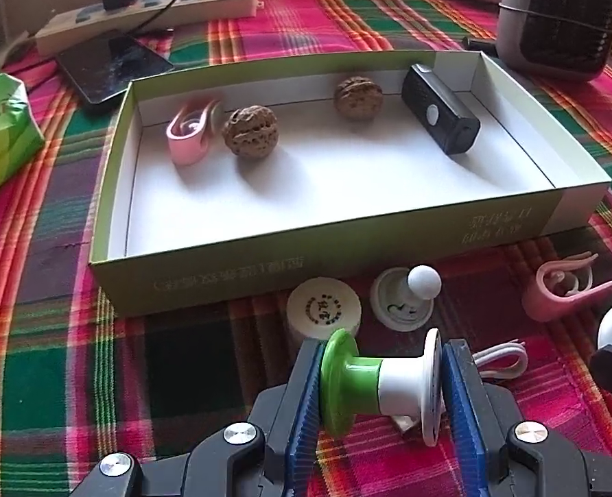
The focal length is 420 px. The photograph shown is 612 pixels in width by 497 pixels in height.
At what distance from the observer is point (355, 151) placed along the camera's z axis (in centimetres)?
23.4

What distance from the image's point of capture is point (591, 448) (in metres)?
0.12

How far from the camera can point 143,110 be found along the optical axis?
0.806 ft

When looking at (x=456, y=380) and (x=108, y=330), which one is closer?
(x=456, y=380)

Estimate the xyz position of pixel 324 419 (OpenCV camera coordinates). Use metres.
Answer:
(0.004, 0.045, 0.105)

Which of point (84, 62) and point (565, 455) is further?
point (84, 62)

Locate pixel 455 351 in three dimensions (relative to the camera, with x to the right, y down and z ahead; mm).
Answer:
(39, 28, 105)

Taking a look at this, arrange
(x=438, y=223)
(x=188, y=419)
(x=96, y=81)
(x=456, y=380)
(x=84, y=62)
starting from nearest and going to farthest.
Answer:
1. (x=456, y=380)
2. (x=188, y=419)
3. (x=438, y=223)
4. (x=96, y=81)
5. (x=84, y=62)

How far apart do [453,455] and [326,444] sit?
4.5 cm

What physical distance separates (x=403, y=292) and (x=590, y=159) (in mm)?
131

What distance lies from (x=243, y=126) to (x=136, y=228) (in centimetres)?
7.5

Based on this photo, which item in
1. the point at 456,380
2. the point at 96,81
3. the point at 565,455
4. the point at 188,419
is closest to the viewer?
the point at 565,455

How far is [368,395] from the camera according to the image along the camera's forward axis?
0.345 feet

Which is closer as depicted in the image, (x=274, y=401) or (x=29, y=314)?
(x=274, y=401)

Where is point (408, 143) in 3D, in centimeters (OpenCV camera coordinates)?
(6.0, -6.3, 24.0)

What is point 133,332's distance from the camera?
0.16 meters

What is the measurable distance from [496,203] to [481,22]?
0.38 meters

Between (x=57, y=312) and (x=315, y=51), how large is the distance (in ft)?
0.91

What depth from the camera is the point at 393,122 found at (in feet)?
0.83

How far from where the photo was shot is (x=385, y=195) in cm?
21.2

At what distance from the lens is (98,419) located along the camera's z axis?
0.460 ft

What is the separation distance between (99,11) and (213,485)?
1.596ft

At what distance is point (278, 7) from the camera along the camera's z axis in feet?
1.37
